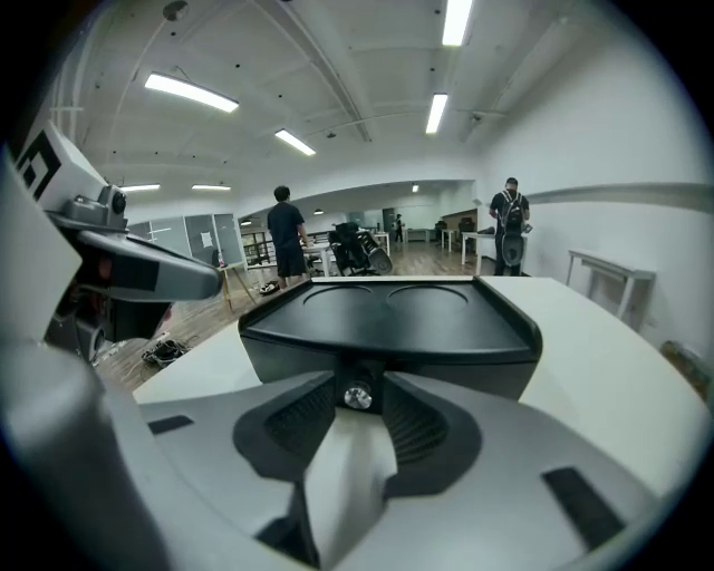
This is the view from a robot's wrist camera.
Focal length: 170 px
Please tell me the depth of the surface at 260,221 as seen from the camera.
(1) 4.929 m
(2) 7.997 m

1

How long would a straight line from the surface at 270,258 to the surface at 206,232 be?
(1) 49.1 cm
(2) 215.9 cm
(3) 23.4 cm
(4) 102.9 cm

2

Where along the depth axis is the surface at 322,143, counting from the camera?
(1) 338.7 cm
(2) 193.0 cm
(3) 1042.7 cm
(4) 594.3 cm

1

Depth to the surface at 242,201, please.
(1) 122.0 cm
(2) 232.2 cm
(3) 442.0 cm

3

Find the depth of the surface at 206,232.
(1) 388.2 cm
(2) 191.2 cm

1

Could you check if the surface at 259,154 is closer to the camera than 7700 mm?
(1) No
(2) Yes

2

